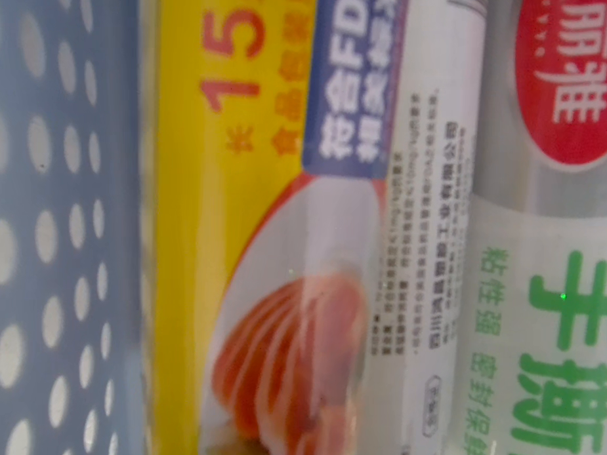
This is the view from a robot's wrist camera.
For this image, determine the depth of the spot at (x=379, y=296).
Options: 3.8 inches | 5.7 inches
3.8 inches
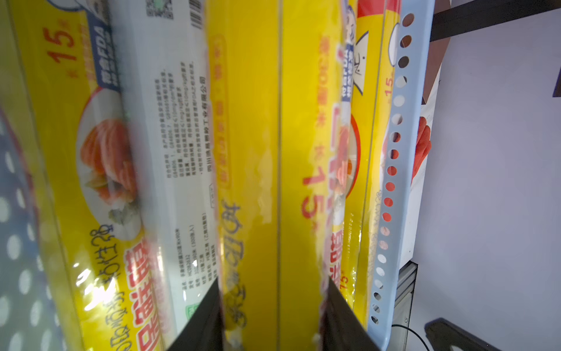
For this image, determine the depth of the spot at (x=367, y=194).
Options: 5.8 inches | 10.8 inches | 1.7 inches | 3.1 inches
5.8 inches
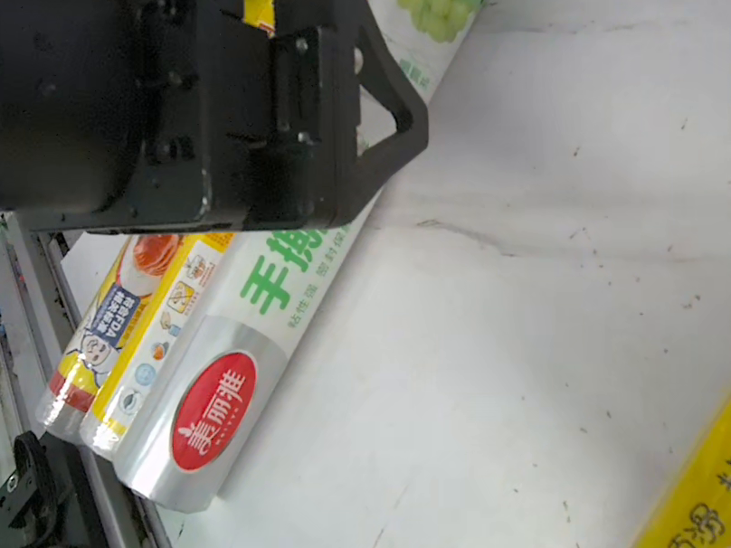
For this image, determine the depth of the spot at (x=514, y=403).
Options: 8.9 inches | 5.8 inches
8.9 inches
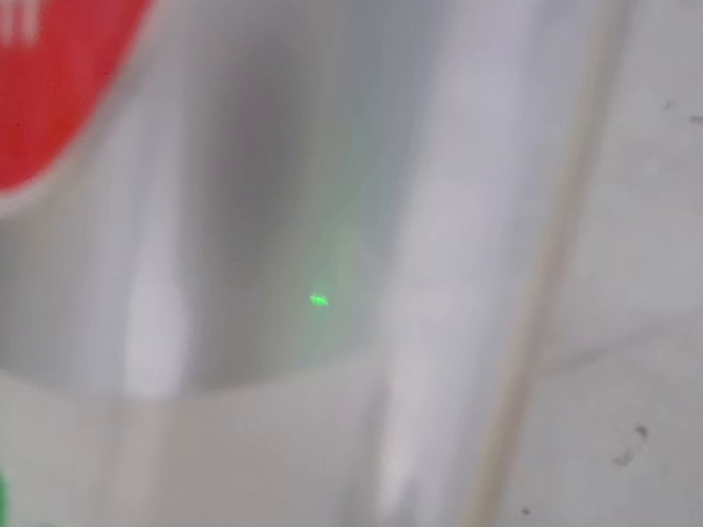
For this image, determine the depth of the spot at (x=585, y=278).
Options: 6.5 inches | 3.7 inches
3.7 inches
